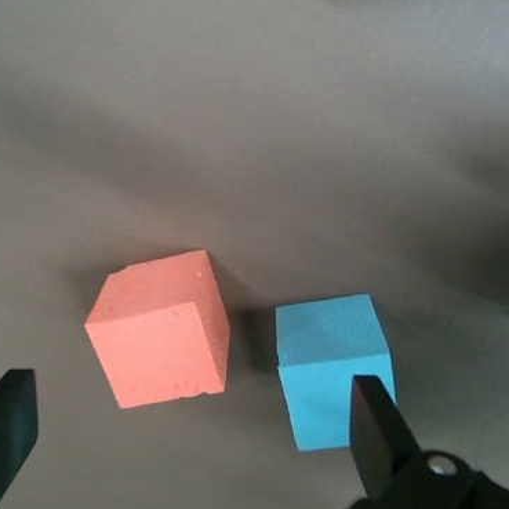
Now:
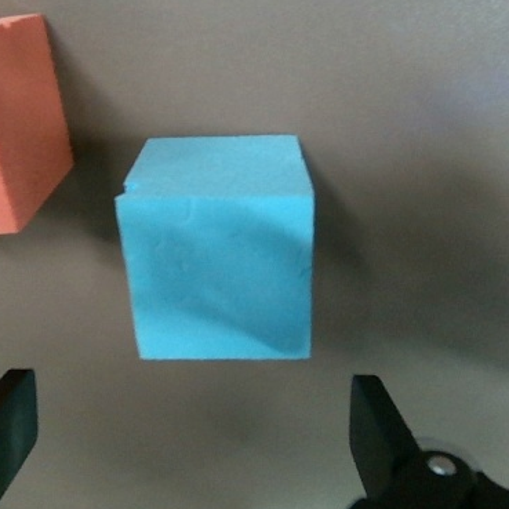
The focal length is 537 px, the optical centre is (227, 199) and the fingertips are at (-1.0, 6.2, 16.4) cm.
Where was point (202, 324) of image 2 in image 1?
[333, 429]
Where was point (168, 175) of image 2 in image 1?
[301, 344]
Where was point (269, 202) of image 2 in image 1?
[365, 360]
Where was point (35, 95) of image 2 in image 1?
[213, 302]
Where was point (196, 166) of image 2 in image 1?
[314, 332]
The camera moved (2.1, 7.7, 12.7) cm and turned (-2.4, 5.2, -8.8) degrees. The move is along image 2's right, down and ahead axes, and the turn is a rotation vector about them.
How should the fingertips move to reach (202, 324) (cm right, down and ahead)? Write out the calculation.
Match in image 1: (333, 429)
Lens distortion: small
Corrected for the turn = (333, 429) rotated by (2.4, -5.2, 8.8) degrees = (248, 410)
Disparity in y = 410 - 324 = 86 px
Pixels from centre = 410 - 199 = 211 px
Depth = (focal length × move down - pixels from centre × move ahead) / disparity = (537 × 7.7 - 211 × 12.7) / 86 = (4134.9 - 2679.7) / 86 = 1455.2 / 86 = 16.9 cm
Right of the camera = (x - centre x) × depth / focal length = (202 - 227) × 16.9 / 537 = -0.8 cm
Down from the camera = (y - centre y) × depth / focal length = (324 - 199) × 16.9 / 537 = 3.9 cm
Offset = (right, down, depth) - fingertips = (-0.8, 3.9, 16.9) - (-1.0, 6.2, 16.4) = (0.2, -2.3, 0.5) cm
Between the fingers? no
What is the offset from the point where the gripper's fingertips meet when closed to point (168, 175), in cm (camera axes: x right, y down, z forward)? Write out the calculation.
Match in image 1: (301, 344)
Lens distortion: small
Corrected for the turn = (301, 344) rotated by (2.4, -5.2, 8.8) degrees = (231, 325)
Disparity in y = 325 - 175 = 150 px
Pixels from centre = 325 - 199 = 126 px
Depth = (focal length × move down - pixels from centre × move ahead) / disparity = (537 × 7.7 - 126 × 12.7) / 150 = (4134.9 - 1600.2) / 150 = 2534.7 / 150 = 16.9 cm
Right of the camera = (x - centre x) × depth / focal length = (168 - 227) × 16.9 / 537 = -1.9 cm
Down from the camera = (y - centre y) × depth / focal length = (175 - 199) × 16.9 / 537 = -0.8 cm
Offset = (right, down, depth) - fingertips = (-1.9, -0.8, 16.9) - (-1.0, 6.2, 16.4) = (-0.9, -7.0, 0.5) cm
Between the fingers? no
